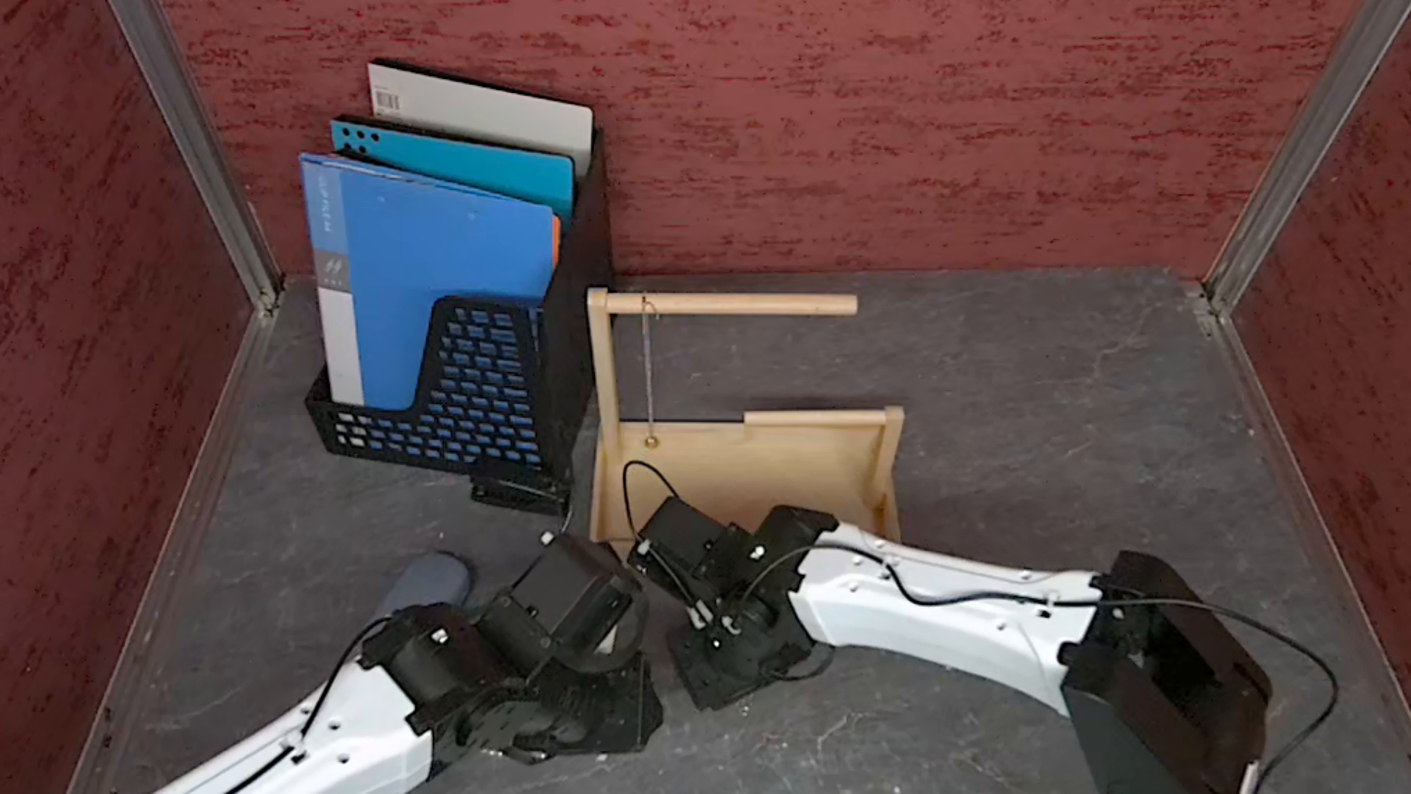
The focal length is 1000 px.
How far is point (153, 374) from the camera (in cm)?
102.0
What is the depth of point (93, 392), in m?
0.910
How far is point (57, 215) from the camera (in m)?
0.878
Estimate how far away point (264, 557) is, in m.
0.994
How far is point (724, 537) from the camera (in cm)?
70.8
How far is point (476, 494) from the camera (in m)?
1.034
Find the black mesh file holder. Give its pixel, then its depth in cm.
(511, 397), 94.2 cm
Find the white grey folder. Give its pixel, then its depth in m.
(441, 104), 0.998 m
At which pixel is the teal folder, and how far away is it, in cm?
(473, 165), 91.9 cm
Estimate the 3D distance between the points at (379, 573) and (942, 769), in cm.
55.6
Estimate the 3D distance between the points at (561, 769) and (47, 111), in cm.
71.5
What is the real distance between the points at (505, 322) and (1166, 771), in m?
0.593
